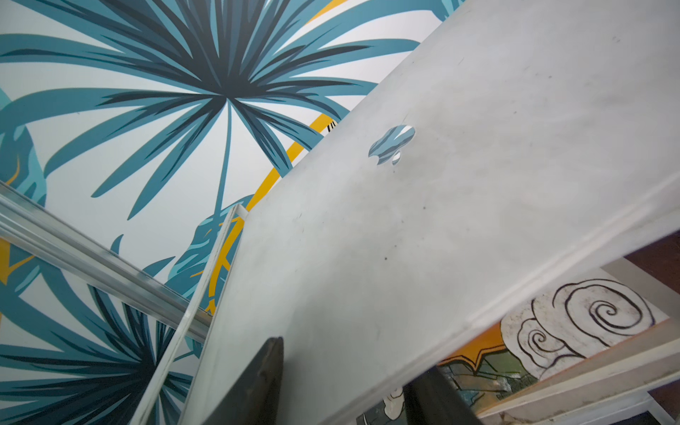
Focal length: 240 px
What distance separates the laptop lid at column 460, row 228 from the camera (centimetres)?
9.1
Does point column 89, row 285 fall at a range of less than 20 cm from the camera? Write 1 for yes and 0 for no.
0
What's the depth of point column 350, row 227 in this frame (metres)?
0.139
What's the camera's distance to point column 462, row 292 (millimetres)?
77
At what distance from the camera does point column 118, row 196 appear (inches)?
12.6
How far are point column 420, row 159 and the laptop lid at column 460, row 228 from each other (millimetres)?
53
